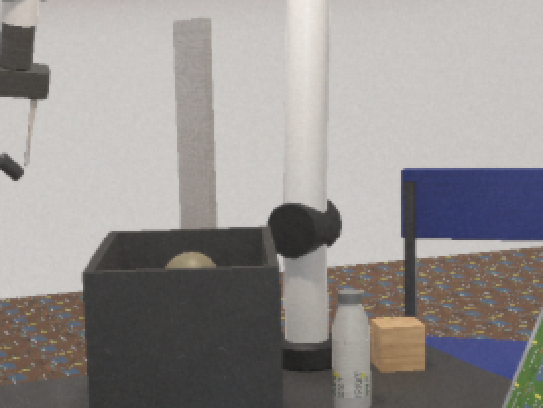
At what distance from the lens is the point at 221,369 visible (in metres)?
1.239

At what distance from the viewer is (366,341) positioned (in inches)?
58.68

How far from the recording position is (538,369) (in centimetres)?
138.3

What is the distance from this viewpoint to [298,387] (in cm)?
160.0

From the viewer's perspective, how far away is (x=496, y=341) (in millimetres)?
2812

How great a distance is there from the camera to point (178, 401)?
1242 mm
